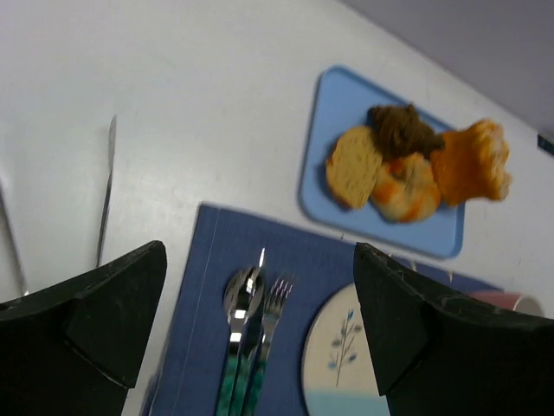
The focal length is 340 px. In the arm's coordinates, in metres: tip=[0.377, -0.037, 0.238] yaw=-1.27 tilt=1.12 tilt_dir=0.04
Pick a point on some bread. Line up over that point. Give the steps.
Bread: pixel (352, 165)
Where the gripper would land: (163, 261)
Gap right in the image ≈ 0.227 m
Gap up in the image ≈ 0.127 m
Image right, in the arm's axes = (cos(yaw), sin(yaw)) = (cos(-1.27), sin(-1.27)) = (0.296, -0.955)
Image up, in the arm's axes = (-sin(yaw), cos(yaw)) = (0.955, 0.296)
Move = gap right × image right + gap up × image up = 0.227 × (0.296, -0.955) + 0.127 × (0.955, 0.296) = (0.188, -0.179) m
Target = tip + move = (0.377, -0.037) + (0.188, -0.179) = (0.565, -0.216) m
Distance to move = √(0.188² + (-0.179)²) = 0.260 m
Already lined up (within 0.02 m)? 0.260 ≥ 0.02, so no
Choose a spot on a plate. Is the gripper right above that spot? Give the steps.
Plate: pixel (339, 385)
Where the gripper would land: (163, 261)
Gap right in the image ≈ 0.217 m
Gap up in the image ≈ -0.148 m
Image right, in the arm's axes = (cos(yaw), sin(yaw)) = (cos(-1.27), sin(-1.27)) = (0.296, -0.955)
Image up, in the arm's axes = (-sin(yaw), cos(yaw)) = (0.955, 0.296)
Move = gap right × image right + gap up × image up = 0.217 × (0.296, -0.955) + (-0.148) × (0.955, 0.296) = (-0.077, -0.251) m
Target = tip + move = (0.377, -0.037) + (-0.077, -0.251) = (0.300, -0.288) m
Distance to move = √((-0.077)² + (-0.251)²) = 0.263 m
Lined up (within 0.02 m)? 0.263 ≥ 0.02, so no
